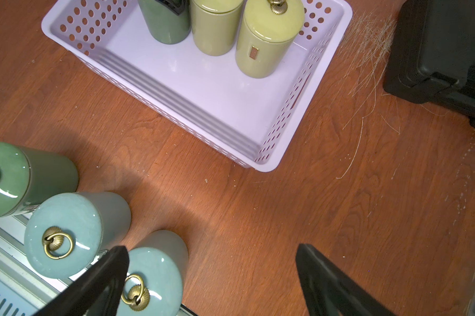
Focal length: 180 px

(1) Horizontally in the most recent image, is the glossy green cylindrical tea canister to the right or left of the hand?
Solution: Left.
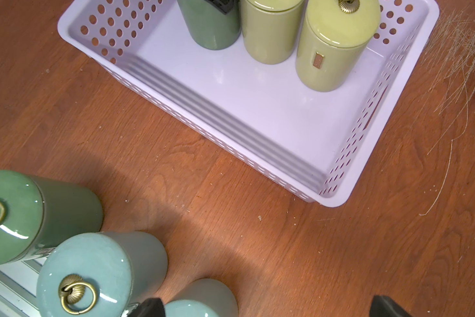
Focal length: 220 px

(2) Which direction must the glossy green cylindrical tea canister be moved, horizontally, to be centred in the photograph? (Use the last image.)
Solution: Right.
